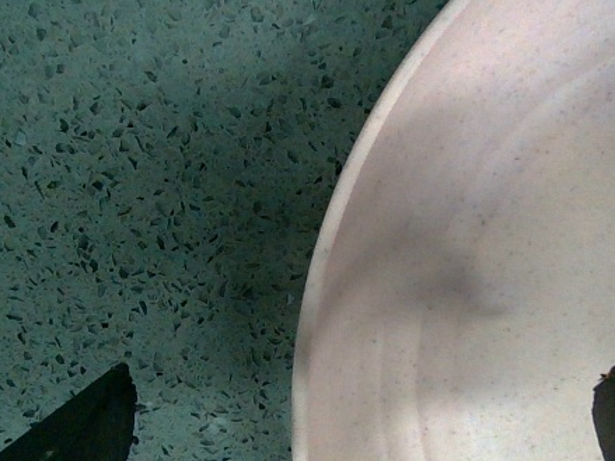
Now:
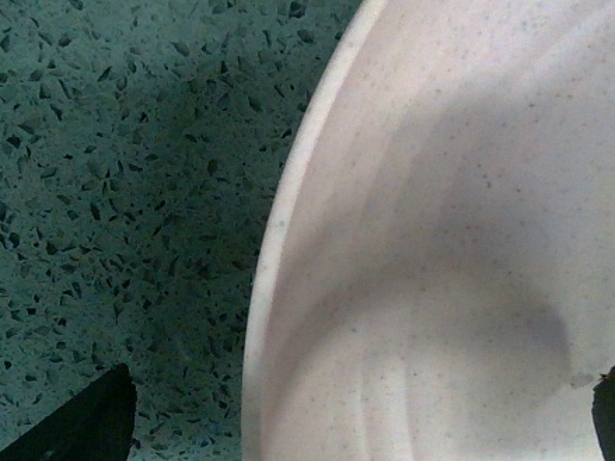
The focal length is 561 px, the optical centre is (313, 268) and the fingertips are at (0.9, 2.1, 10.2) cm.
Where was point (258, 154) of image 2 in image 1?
[295, 197]
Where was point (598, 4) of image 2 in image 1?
[568, 79]
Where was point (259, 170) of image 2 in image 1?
[296, 209]
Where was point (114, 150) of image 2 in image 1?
[177, 193]
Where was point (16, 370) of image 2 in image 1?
[89, 375]
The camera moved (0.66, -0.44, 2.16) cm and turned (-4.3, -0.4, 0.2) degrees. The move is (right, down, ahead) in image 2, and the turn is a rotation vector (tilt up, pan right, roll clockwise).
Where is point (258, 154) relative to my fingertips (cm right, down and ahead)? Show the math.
Match in image 1: (295, 197)
Lens distortion: small
Without the rotation = (295, 197) rotated by (4.3, 0.4, -0.2) degrees = (298, 154)
Disparity in x = 298 - 258 = 40 px
Pixels from centre = 298 - 313 = -15 px
Depth = (focal length · move right - pixels from centre · move ahead) / disparity = (561 · 0.66 - (-15) · 2.16) / 40 = (370.26 - (-32.4)) / 40 = 402.66 / 40 = 10.1 cm
Right of the camera = (x - centre x) · depth / focal length = (258 - 313) · 10.1 / 561 = -1.0 cm
Down from the camera = (y - centre y) · depth / focal length = (154 - 268) · 10.1 / 561 = -2.1 cm
Offset = (right, down, depth) - fingertips = (-1.0, -2.1, 10.1) - (0.9, 2.1, 10.2) = (-1.9, -4.2, -0.1) cm
Between the fingers? no
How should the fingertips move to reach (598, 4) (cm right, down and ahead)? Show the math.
Match in image 1: (568, 79)
Lens distortion: small
Without the rotation = (568, 79) rotated by (4.3, 0.4, -0.2) degrees = (579, 29)
Disparity in y = 29 - 4 = 25 px
Pixels from centre = 29 - 268 = -239 px
Depth = (focal length · move down - pixels from centre · move ahead) / disparity = (561 · (-0.44) - (-239) · 2.16) / 25 = (-246.84 - (-516.24)) / 25 = 269.4 / 25 = 10.8 cm
Right of the camera = (x - centre x) · depth / focal length = (598 - 313) · 10.8 / 561 = 5.5 cm
Down from the camera = (y - centre y) · depth / focal length = (4 - 268) · 10.8 / 561 = -5.1 cm
Offset = (right, down, depth) - fingertips = (5.5, -5.1, 10.8) - (0.9, 2.1, 10.2) = (4.6, -7.2, 0.6) cm
Between the fingers? no
